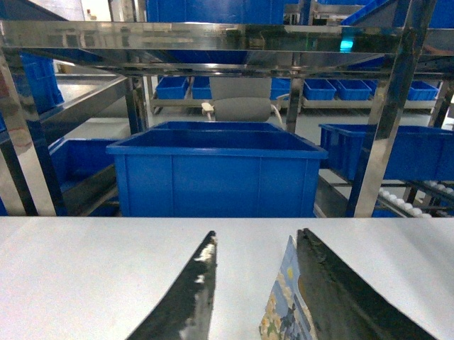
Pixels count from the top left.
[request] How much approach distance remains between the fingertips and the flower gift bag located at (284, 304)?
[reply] 116 mm
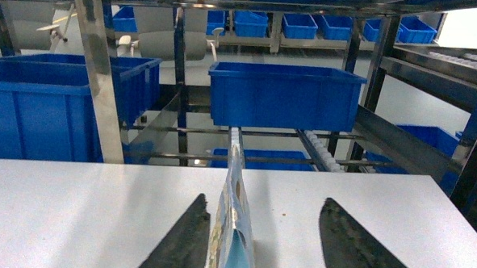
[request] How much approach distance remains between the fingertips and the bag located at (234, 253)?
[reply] 109 mm
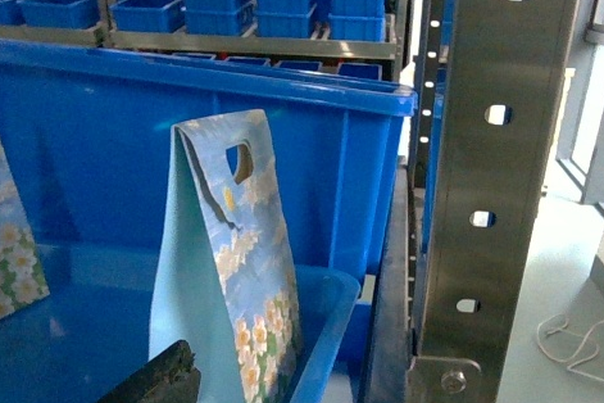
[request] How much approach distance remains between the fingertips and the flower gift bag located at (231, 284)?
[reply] 112 mm
